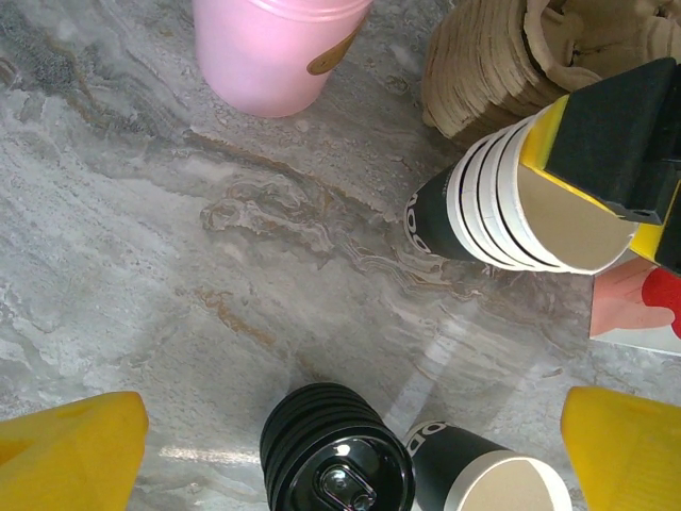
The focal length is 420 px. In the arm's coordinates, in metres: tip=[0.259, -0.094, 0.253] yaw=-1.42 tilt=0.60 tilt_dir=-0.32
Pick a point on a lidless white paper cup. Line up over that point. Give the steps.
Lidless white paper cup: pixel (495, 484)
Where the gripper would land: (258, 326)
Error right in the picture ≈ 0.148 m
Error up in the picture ≈ -0.101 m
Picture right, in the arm's axes = (cos(yaw), sin(yaw)) = (cos(-1.42), sin(-1.42)) = (0.150, -0.989)
Picture up, in the arm's axes = (-sin(yaw), cos(yaw)) = (0.989, 0.150)
Move = error right * picture right + error up * picture up = 0.148 * (0.150, -0.989) + (-0.101) * (0.989, 0.150) = (-0.078, -0.162) m
New position = tip + move = (0.259, -0.094) + (-0.078, -0.162) = (0.181, -0.256) m
Distance to move = sqrt((-0.078)^2 + (-0.162)^2) = 0.180 m
Lined up before the move (within 0.02 m)? 0.180 >= 0.02, so no
